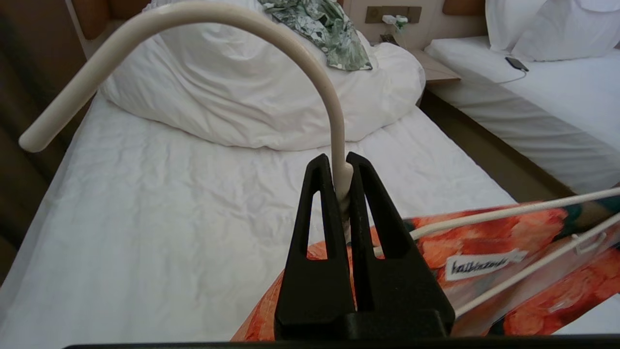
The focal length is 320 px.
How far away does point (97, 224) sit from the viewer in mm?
691

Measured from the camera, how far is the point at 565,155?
4.158 feet

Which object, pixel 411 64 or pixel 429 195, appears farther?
pixel 411 64

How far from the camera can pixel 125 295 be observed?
22.89 inches

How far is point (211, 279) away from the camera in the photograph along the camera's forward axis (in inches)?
24.21

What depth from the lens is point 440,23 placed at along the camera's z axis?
6.164 feet

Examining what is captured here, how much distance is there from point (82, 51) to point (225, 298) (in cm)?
114.8

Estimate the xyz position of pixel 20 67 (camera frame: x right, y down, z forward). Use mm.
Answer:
(-1086, -425, 1171)

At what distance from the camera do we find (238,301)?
0.587 m

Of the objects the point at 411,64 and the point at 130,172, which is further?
the point at 411,64

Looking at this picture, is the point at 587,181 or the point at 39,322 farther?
the point at 587,181

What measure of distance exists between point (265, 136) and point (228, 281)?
441 millimetres

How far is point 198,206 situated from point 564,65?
1.987 metres

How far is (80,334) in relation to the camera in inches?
20.75

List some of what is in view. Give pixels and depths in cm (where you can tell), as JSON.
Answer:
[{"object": "bunched white duvet", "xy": [241, 97], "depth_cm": 87.8}, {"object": "curved hook", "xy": [193, 14]}, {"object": "green-and-white leaf-print garment", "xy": [329, 34], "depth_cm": 89.5}]

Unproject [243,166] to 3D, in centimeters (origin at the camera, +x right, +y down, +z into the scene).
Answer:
(-18.6, -4.1, 87.9)

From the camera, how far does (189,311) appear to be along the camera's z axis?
22.30 inches

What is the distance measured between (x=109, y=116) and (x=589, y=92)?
6.431 ft
